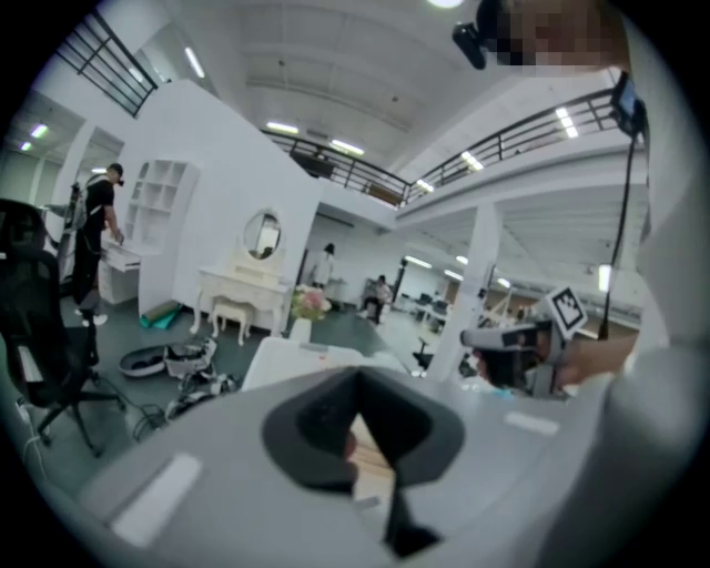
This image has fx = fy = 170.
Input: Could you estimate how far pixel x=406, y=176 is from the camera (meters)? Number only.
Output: 4.97
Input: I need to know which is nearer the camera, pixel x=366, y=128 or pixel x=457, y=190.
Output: pixel x=457, y=190
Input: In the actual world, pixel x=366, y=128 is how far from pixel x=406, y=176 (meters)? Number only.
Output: 2.04
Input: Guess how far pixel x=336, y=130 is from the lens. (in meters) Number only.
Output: 4.34
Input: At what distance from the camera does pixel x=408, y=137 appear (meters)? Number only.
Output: 3.93
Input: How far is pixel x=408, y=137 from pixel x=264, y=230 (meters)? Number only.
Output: 5.06
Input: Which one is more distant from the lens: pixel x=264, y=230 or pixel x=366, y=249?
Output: pixel x=366, y=249
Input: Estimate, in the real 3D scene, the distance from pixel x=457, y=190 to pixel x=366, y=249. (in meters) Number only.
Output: 2.92
